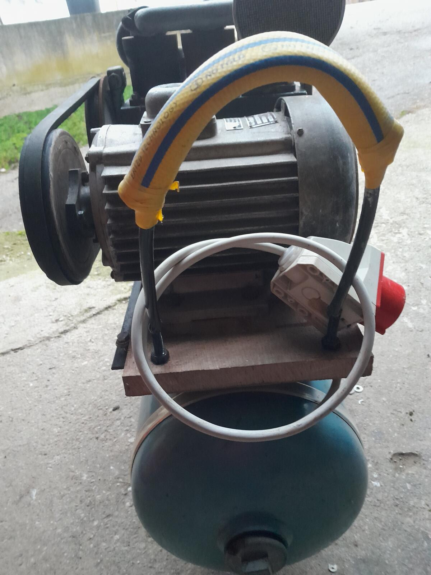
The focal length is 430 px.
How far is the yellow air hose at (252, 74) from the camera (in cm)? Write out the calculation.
Edges: (119, 184), (403, 136)
Physical size ≈ 22.4 cm
Size in the image = √((403 - 119)² + (184 - 136)²) = 288 px
Depth = focal length × physical size / size in the image = 430 × 22.4 / 288 = 33.4 cm
